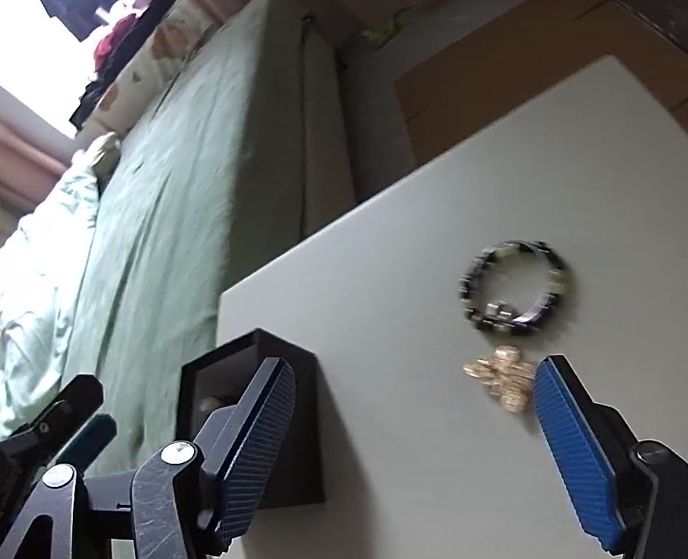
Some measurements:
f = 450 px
How far away from the viewer does pixel (638, 272) sit in inches? No need to be exact.
7
Estimate the distance between the camera and pixel (91, 420). I need it in inches. No need to be exact.
9
Give me the range from the camera to pixel (627, 135). I need it in inches. No need to be exact.
9
Which is more close to camera, pixel (252, 497) or pixel (526, 1)?
pixel (252, 497)
Measure the straight-line distance from pixel (252, 441) to pixel (335, 511). I need it in inches. No need to be exact.
8
